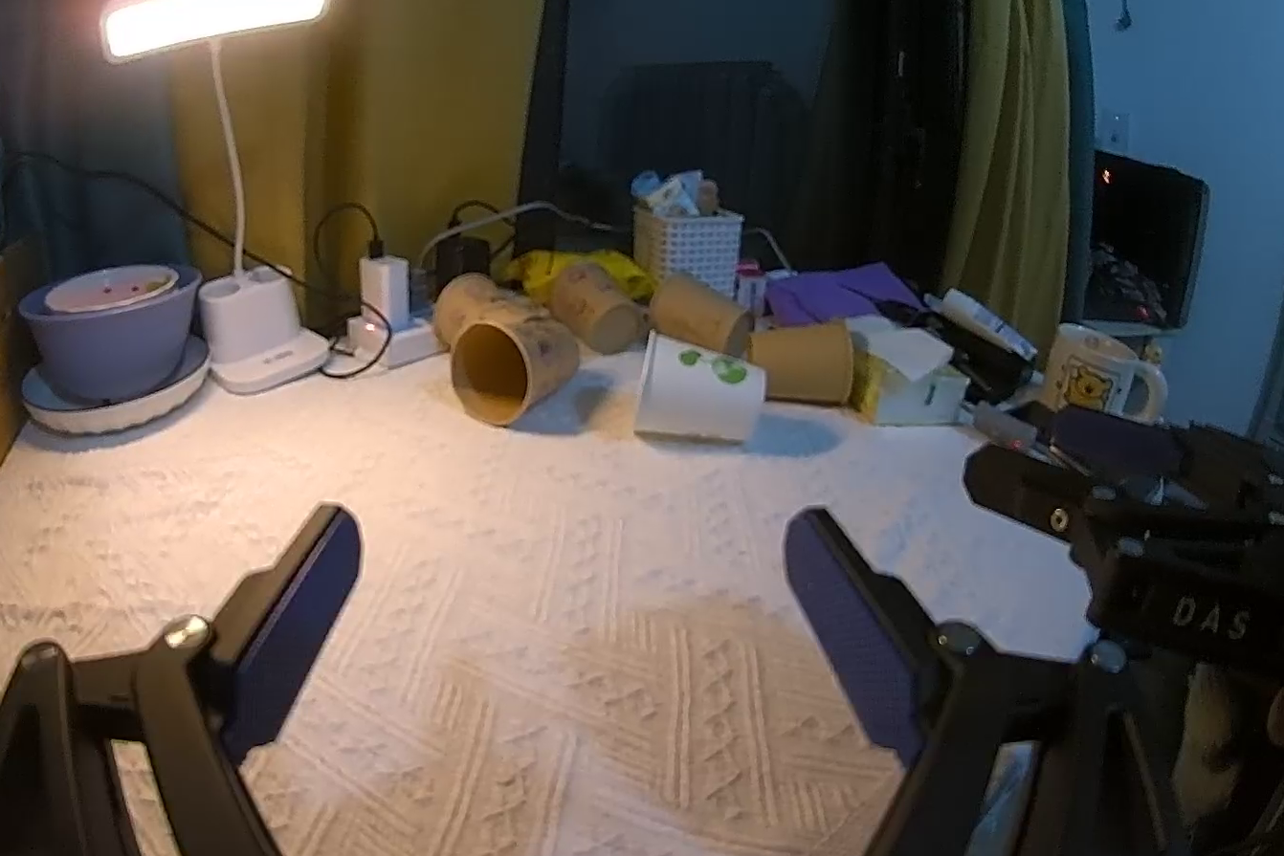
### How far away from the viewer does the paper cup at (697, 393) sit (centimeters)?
Depth: 36.9 cm.

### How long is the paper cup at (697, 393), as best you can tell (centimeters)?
Looks like 8.2 cm.

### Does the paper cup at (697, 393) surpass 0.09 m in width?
no

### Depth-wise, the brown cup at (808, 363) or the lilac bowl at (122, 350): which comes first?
Closer: the lilac bowl

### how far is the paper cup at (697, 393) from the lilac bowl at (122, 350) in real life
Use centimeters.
My estimate is 40.2 cm.

